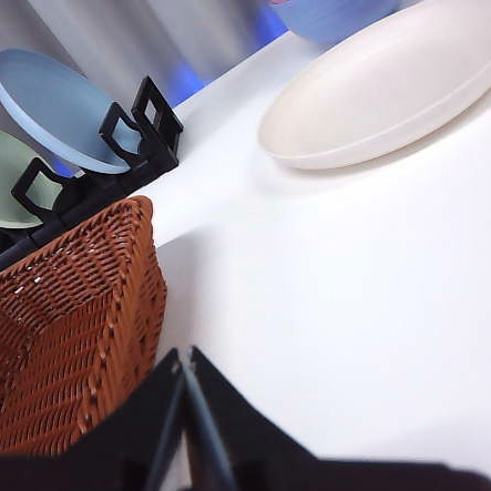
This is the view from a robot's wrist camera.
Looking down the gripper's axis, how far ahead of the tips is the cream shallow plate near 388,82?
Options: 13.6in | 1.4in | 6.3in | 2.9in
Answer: 13.6in
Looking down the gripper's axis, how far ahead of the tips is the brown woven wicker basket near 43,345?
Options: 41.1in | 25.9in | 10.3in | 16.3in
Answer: 10.3in
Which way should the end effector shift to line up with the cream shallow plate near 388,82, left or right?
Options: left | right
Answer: right
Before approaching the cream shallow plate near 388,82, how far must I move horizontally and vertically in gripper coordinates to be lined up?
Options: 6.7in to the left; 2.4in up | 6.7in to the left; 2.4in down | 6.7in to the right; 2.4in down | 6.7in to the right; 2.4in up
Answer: 6.7in to the right; 2.4in up
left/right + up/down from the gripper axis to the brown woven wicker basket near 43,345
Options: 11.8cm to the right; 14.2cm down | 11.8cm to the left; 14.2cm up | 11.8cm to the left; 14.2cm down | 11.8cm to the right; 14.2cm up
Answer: 11.8cm to the left; 14.2cm down
